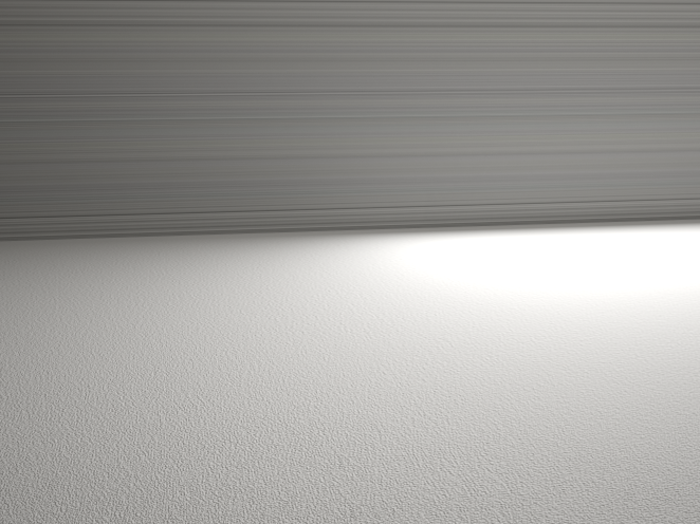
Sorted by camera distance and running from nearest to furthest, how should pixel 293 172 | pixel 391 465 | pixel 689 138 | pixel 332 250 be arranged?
pixel 391 465 → pixel 332 250 → pixel 293 172 → pixel 689 138

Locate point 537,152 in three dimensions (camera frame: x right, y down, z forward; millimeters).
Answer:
(819, -480, 4099)

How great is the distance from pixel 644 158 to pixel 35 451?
316 cm

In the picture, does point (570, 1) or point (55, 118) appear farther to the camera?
point (570, 1)

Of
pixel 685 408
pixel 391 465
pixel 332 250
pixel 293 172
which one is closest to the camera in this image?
pixel 391 465

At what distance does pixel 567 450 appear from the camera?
189 centimetres

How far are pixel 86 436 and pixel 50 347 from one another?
0.62 m

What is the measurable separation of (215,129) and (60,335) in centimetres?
147

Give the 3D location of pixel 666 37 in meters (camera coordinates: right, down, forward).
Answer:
(1.39, -0.98, 4.09)

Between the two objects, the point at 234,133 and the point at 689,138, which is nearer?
the point at 234,133

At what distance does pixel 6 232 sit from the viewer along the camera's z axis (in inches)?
147

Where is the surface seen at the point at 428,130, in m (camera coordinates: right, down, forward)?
(0.34, -0.56, 3.98)

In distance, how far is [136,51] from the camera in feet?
12.0

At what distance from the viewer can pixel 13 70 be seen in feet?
11.8

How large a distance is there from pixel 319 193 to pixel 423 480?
2315 mm

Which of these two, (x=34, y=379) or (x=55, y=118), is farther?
(x=55, y=118)

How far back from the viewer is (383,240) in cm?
382

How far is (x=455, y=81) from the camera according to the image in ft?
13.0

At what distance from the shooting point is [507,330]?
265 centimetres

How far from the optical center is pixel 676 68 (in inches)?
163

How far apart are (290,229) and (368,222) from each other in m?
0.34

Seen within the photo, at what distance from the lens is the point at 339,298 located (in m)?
2.95

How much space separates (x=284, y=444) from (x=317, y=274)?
1.40 meters
